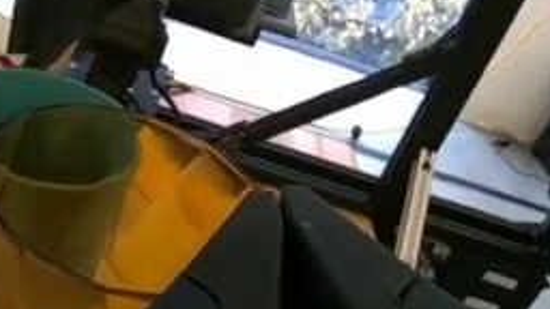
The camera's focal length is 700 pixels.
(1) Distance, the tumbler @ (67, 215) to the spot at pixel (213, 93)? Report lengths in millimeters. Just the number.
Solution: 737
(2) How much is the distance from the spot at pixel (89, 228) to the spot at pixel (26, 5)? Report lengths in millimeters. Just the number.
Solution: 140
(3) I'd like the distance from the camera to the spot at pixel (402, 140). Report lengths in millimeters. Just the number.
Solution: 823
(4) Give the depth of the tumbler @ (67, 215) relative to the camera. Report lengths in millimeters. Just the number.
Solution: 249
(5) The spot at pixel (334, 226) and the spot at pixel (89, 228): which is further from the camera?
Solution: spot at pixel (89, 228)
